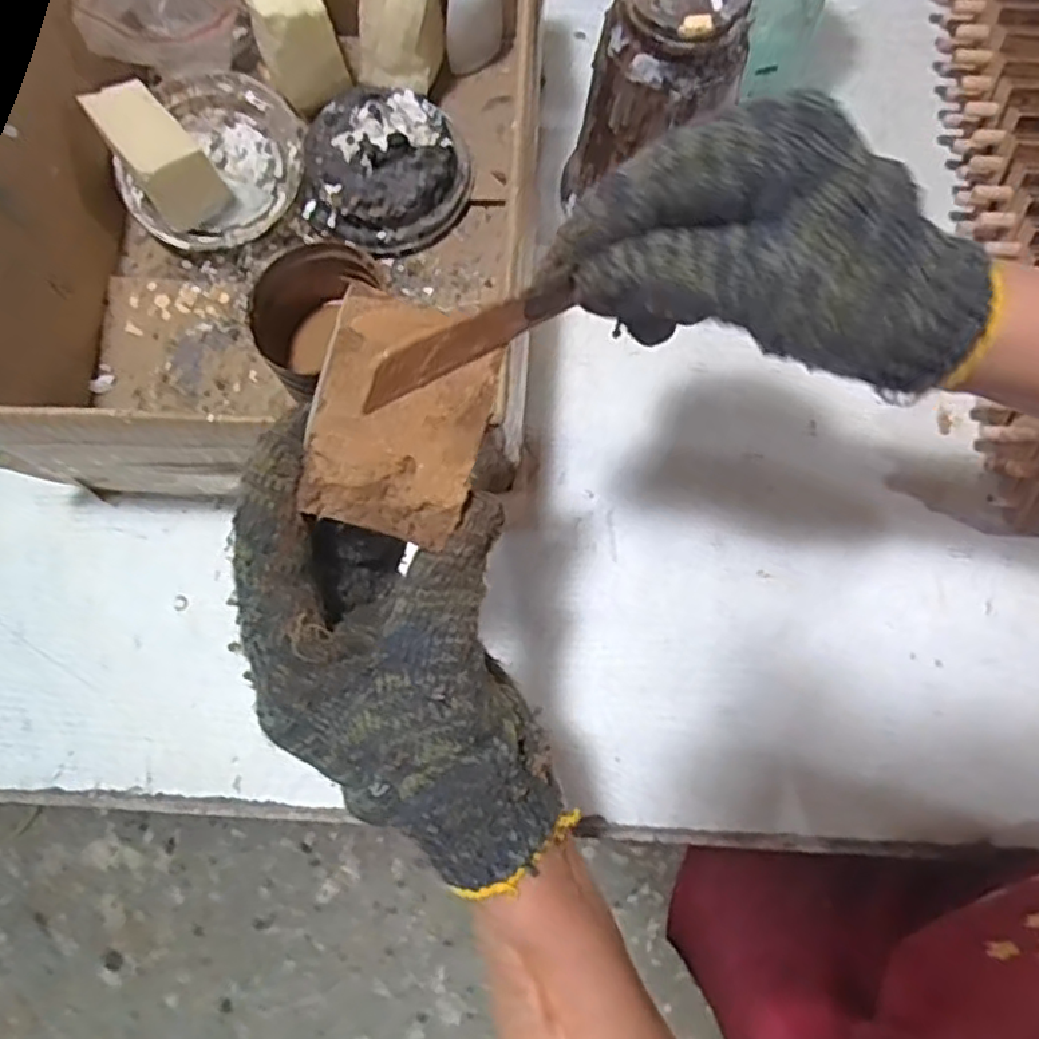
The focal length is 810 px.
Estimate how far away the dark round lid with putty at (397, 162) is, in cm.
47.0
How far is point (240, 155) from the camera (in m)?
0.461
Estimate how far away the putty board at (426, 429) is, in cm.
24.3
